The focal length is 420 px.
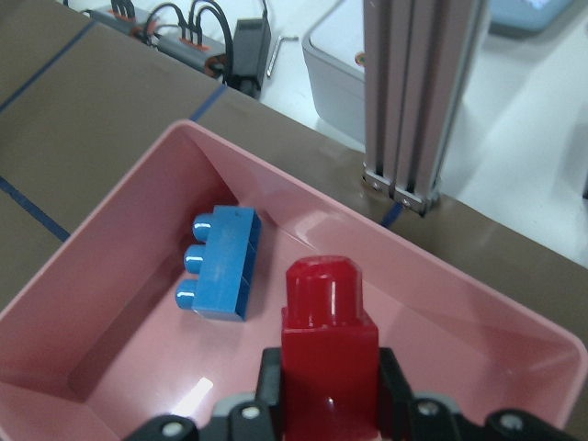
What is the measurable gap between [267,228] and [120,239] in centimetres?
13.0

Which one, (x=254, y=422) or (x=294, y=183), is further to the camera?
(x=294, y=183)

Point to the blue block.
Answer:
[219, 266]

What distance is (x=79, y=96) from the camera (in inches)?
20.58

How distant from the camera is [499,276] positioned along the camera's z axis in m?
0.352

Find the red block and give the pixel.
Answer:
[330, 359]

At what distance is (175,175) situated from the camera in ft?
1.192

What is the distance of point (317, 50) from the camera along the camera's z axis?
0.445 m

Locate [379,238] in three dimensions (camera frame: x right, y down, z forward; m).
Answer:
(0.054, 0.014, 0.285)

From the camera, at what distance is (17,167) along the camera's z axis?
0.489m

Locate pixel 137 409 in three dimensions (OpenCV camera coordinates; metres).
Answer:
(-0.134, 0.159, 0.351)

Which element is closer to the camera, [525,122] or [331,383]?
[331,383]

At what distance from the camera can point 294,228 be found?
37.9 centimetres

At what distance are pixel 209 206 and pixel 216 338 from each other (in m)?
0.126

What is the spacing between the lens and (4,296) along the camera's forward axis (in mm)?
420

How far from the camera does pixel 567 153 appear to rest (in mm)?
470

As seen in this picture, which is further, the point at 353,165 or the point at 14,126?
the point at 14,126

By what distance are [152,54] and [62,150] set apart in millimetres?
162

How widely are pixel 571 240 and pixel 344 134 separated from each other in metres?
0.268
